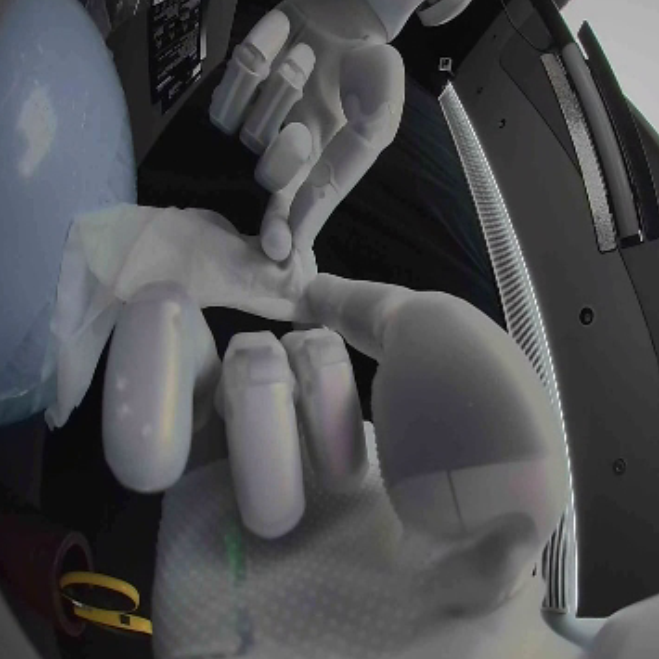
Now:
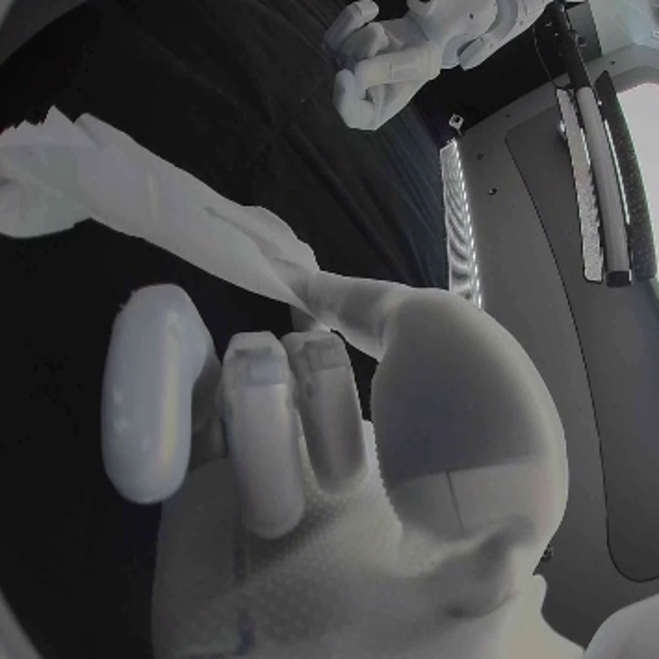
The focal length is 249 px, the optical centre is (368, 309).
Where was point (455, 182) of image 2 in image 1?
[463, 128]
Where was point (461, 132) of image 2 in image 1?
[453, 72]
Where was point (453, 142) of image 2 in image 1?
[449, 85]
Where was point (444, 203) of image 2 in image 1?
[458, 154]
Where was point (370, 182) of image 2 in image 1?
[387, 182]
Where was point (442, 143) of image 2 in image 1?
[438, 91]
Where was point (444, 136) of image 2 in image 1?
[438, 82]
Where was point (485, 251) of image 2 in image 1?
[510, 190]
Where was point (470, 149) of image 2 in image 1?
[467, 86]
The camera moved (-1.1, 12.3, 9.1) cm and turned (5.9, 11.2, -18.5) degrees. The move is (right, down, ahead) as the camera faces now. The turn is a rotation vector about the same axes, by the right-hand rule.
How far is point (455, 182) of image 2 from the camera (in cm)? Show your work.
In image 1: (463, 128)
Lens distortion: too large to triangulate
Estimated depth ~ 219.8 cm
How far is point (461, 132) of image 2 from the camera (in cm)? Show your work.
In image 1: (453, 72)
Lens distortion: too large to triangulate
Estimated depth ~ 255.4 cm
